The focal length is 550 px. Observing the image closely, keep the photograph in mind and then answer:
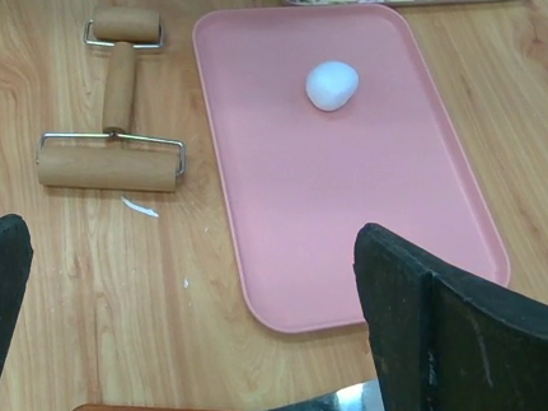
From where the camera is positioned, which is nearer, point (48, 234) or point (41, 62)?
point (48, 234)

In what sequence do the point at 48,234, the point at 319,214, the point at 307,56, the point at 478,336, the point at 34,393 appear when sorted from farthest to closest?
the point at 307,56, the point at 319,214, the point at 48,234, the point at 34,393, the point at 478,336

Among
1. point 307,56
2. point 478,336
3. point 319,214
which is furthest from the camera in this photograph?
point 307,56

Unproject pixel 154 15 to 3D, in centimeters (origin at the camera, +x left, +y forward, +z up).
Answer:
(10.8, 47.5, 17.2)

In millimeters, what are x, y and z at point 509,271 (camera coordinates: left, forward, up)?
(-187, 466, -52)

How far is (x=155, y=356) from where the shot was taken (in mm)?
384

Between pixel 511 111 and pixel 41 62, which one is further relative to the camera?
pixel 511 111

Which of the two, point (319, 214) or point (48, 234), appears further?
point (319, 214)

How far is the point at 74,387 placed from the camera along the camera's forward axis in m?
0.364

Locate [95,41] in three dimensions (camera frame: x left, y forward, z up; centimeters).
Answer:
(16.4, 48.0, 15.1)

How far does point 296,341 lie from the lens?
41.2 centimetres

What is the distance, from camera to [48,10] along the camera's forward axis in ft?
1.591

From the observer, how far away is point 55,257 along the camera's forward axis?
395mm

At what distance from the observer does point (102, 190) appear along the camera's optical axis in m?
0.425

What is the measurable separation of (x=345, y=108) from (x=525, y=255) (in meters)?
0.195

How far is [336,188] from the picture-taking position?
47.0cm

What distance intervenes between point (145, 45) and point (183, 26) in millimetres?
49

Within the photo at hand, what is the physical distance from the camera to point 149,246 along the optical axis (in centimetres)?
41.5

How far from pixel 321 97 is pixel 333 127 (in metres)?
0.032

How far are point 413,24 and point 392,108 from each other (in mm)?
118

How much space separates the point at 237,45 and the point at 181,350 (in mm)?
284

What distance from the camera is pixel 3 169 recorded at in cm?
41.3

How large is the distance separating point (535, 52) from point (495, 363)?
0.591 metres
